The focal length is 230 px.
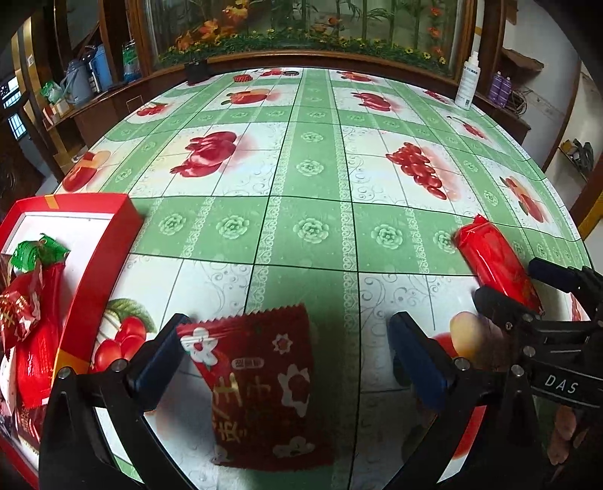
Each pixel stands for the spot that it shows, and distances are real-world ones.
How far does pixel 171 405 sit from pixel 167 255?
0.094m

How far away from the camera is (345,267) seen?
5.24 inches

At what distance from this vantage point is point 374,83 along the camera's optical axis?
39.4 cm

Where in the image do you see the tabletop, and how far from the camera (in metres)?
(309, 225), 0.152 metres

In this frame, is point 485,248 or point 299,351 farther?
point 485,248

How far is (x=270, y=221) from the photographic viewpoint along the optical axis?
0.155 metres

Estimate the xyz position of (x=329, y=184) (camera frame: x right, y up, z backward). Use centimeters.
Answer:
(3.2, 5.0, -17.7)

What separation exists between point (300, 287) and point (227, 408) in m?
0.074

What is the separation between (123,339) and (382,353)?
0.480ft

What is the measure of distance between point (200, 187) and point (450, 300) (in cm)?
20.3

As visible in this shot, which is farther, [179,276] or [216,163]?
[216,163]

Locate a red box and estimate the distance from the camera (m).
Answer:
(101, 241), 0.111 m

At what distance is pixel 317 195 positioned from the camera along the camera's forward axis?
169 mm

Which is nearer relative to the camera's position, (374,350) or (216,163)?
(374,350)

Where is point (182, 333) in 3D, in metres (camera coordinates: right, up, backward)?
(-0.045, -0.036, -0.086)

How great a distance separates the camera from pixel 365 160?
0.198 metres

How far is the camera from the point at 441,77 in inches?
31.91

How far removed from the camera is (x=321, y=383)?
0.096 meters

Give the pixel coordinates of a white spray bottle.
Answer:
(467, 83)

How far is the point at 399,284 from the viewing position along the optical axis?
125mm
